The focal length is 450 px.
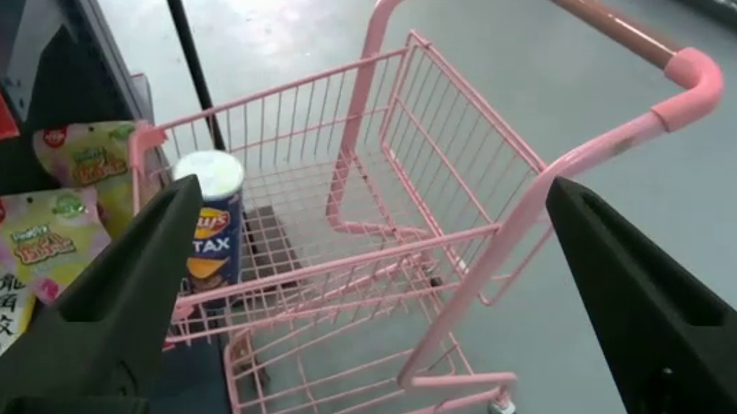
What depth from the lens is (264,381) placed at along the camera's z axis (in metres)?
1.07

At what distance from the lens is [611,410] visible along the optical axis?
117.2cm

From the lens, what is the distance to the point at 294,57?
2.12m

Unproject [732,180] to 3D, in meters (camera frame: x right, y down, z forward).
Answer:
(1.292, -0.094, 1.695)

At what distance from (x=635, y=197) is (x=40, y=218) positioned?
1722mm

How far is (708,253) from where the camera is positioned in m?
1.50

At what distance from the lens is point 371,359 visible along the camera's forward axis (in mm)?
1164

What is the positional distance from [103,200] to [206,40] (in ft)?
5.67

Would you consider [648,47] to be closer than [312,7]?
Yes

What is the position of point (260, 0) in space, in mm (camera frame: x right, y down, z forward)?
(-591, -1125, 2420)

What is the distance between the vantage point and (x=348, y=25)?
230.1 centimetres

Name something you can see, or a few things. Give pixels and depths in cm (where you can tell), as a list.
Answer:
- white lid (212,171): 43.6 cm
- pink cart (516,222)

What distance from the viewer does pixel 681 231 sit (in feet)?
5.06

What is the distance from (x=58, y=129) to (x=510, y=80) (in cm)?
183.3

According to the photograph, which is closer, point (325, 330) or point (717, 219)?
point (325, 330)

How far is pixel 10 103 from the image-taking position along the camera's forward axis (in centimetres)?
33.8

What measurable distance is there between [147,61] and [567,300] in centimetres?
199.8

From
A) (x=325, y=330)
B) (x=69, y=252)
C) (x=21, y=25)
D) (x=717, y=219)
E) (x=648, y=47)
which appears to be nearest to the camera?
(x=21, y=25)
